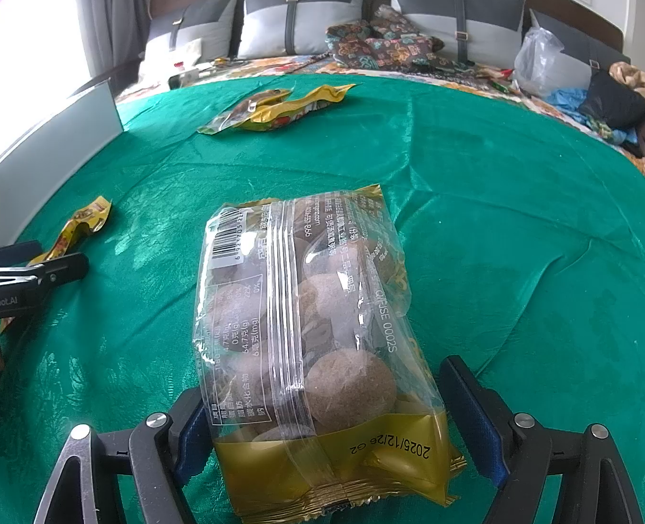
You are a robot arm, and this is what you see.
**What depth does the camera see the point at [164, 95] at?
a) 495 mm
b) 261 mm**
a)

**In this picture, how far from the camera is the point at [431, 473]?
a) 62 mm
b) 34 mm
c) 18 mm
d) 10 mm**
a)

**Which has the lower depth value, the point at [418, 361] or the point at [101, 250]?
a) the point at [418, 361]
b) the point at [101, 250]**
a)

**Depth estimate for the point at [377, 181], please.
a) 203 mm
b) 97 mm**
a)

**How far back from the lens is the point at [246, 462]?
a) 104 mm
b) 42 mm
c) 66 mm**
c)

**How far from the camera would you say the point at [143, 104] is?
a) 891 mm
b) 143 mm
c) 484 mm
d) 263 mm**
c)

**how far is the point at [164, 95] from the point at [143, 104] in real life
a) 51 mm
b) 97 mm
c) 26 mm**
a)

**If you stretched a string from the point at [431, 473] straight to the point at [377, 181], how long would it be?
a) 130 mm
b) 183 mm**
b)

